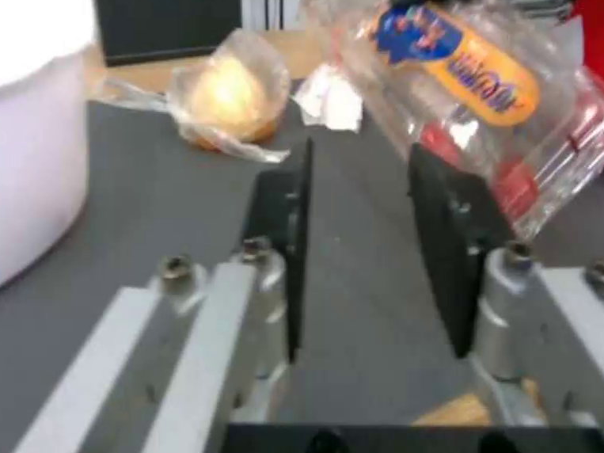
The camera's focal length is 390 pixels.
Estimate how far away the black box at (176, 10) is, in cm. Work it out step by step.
Physical size ≈ 19.9 cm
Edges: (95, 14), (241, 7)
Apparent size = √((241 - 95)² + (14 - 7)²) = 146 px
Distance = focal length × physical size / apparent size = 390 × 19.9 / 146 = 53.2 cm
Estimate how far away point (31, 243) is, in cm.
21.5
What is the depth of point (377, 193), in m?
0.310
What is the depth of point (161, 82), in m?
0.497
